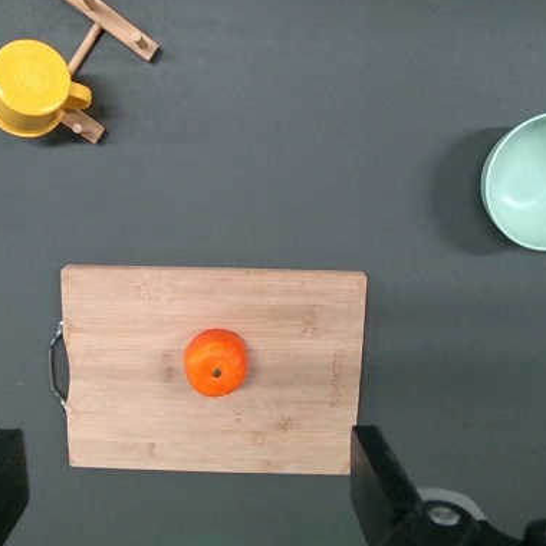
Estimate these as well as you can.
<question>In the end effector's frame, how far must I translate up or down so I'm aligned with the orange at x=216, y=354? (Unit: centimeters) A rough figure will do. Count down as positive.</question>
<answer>7</answer>
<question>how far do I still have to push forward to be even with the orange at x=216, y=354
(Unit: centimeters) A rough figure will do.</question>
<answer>39</answer>
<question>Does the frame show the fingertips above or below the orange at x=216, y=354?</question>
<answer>below</answer>
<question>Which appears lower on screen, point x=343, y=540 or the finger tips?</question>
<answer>point x=343, y=540</answer>
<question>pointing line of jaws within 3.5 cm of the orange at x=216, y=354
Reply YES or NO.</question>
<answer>NO</answer>
